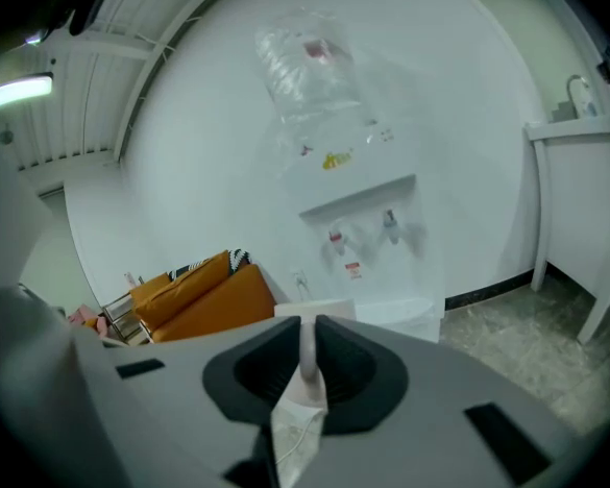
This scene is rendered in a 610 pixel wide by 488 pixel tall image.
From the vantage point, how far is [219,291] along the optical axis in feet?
2.411

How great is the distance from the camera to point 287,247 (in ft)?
2.790

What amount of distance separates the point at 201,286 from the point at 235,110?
3.055 ft

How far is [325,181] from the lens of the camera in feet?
0.950

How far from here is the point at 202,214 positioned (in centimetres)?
102.4

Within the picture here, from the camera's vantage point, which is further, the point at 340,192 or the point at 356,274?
the point at 356,274

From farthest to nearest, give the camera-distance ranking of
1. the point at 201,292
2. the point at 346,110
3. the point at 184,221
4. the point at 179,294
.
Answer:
the point at 184,221 → the point at 201,292 → the point at 179,294 → the point at 346,110

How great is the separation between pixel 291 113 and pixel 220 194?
2.475ft

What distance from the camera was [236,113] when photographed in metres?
0.654

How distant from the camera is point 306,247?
0.805 meters

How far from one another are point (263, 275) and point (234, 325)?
14.22 inches

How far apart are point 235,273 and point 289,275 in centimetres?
32.6

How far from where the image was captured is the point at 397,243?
1.014 ft

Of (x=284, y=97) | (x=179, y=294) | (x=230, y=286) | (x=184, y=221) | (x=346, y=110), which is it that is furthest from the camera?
(x=184, y=221)

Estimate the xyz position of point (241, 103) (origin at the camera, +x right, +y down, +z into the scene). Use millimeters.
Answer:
(-337, -734, 625)

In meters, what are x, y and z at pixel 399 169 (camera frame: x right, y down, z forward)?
(0.164, -0.128, 0.232)

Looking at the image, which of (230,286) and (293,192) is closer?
(293,192)

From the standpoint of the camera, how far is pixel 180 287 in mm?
576

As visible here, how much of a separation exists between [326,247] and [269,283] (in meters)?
0.742

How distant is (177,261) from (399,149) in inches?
81.15

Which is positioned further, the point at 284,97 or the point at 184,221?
the point at 184,221

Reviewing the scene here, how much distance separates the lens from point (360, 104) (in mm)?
269

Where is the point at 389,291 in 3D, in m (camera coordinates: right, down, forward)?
(0.208, 0.118, 0.356)
